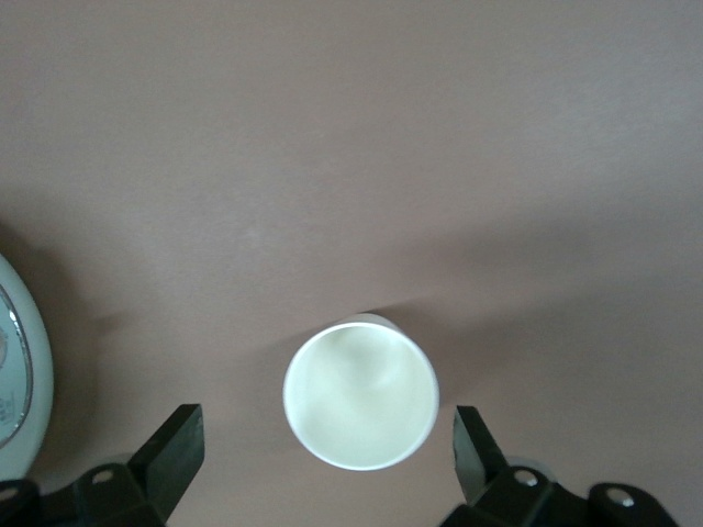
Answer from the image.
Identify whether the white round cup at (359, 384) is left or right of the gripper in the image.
right
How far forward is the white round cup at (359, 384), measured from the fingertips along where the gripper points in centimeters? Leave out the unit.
11.8
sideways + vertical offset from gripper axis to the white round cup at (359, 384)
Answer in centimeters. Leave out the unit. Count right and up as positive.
1.3, -2.6
